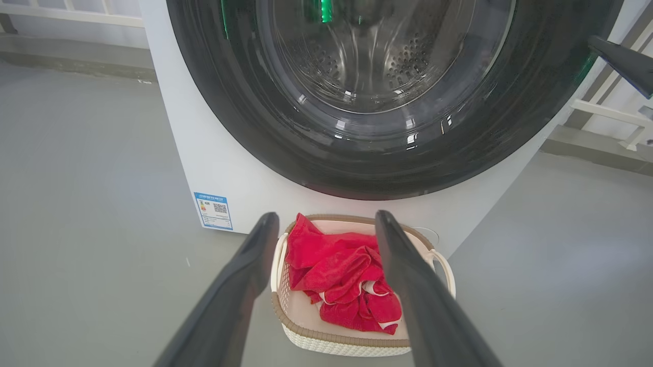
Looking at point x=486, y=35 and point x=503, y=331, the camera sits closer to point x=486, y=35.
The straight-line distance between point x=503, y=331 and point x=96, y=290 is 88.3 cm.
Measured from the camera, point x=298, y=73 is 36.7 cm away.
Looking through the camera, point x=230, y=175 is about 47.9 cm away.
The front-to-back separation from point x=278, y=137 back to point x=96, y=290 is 11.2 cm.
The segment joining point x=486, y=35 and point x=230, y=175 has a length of 45.4 cm.
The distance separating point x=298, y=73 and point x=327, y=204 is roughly 25.1 cm.
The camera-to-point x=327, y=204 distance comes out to 51.2 cm.
